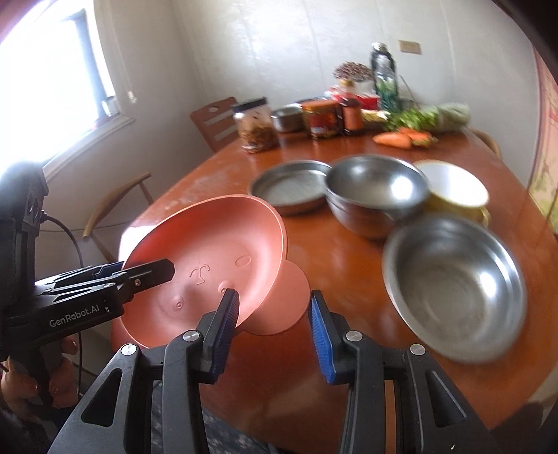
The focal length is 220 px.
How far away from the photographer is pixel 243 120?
468 millimetres

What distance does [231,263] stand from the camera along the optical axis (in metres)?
0.166

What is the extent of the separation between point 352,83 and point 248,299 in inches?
20.76

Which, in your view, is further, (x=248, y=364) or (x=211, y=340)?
(x=248, y=364)

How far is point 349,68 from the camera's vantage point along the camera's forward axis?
2.521ft

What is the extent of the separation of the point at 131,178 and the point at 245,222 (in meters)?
1.117

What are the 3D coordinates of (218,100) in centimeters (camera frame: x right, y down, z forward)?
(-40.8, -99.7, 128.2)

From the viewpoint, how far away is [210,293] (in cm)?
15.7

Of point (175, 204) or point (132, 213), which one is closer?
point (175, 204)

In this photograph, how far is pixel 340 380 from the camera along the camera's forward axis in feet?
0.210

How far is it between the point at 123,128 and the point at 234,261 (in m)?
1.177

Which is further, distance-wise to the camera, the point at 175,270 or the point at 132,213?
the point at 132,213

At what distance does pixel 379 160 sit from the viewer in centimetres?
23.1

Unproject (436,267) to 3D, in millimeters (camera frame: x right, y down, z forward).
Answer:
(158, 28, 166)

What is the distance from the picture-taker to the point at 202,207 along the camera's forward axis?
186mm

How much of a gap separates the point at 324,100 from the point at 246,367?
23.49 inches

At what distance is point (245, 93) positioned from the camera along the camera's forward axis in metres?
1.188
